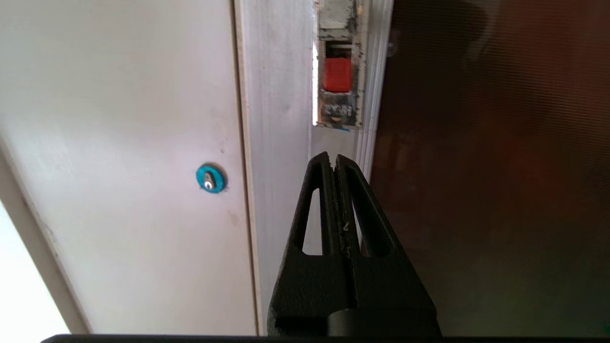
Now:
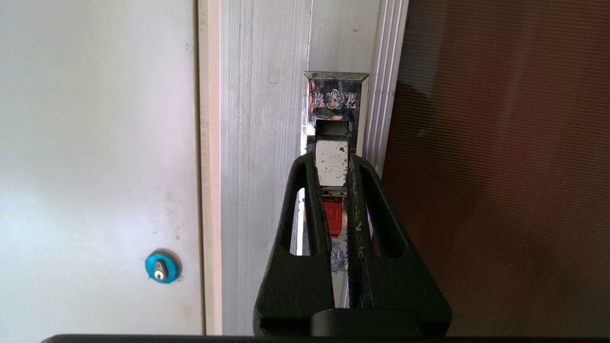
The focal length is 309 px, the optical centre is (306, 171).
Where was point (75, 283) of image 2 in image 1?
[140, 191]
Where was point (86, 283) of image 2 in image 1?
[149, 192]
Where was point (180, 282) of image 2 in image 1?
[227, 193]
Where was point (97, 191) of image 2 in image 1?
[151, 108]
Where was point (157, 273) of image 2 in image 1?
[207, 184]
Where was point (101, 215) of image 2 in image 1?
[156, 131]
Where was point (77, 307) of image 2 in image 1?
[144, 212]
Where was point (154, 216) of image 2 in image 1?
[201, 132]
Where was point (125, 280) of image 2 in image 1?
[180, 191]
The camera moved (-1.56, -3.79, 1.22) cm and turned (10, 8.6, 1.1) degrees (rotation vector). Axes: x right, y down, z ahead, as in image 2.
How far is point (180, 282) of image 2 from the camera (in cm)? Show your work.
In image 1: (227, 193)
Lens distortion: small
Corrected for the turn = (227, 193) rotated by (-10, -8.6, -1.1) degrees = (173, 253)
Shift in y = 253 - 282 = -29 px
Pixels from centre = 253 - 171 = 82 px
Depth = (focal length * move down - pixels from centre * move ahead) / shift = (309 * (-3.79) - 82 * 1.22) / (-29) = (-1171.11 - 100.04) / (-29) = -1271.15 / (-29) = 43.8 cm
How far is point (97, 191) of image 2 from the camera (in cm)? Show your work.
In image 1: (151, 108)
Lens distortion: small
Corrected for the turn = (151, 108) rotated by (-10, -8.6, -1.1) degrees = (91, 163)
Shift in y = 163 - 191 = -28 px
Pixels from centre = 163 - 171 = -8 px
Depth = (focal length * move down - pixels from centre * move ahead) / shift = (309 * (-3.79) - (-8) * 1.22) / (-28) = (-1171.11 - (-9.76)) / (-28) = -1161.35 / (-28) = 41.5 cm
